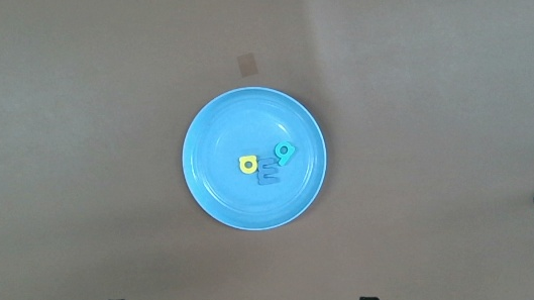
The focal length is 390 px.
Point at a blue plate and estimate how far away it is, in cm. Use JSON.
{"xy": [244, 122], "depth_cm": 55.3}
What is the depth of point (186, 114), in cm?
55.7
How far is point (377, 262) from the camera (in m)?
0.569
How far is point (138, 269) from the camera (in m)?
0.577
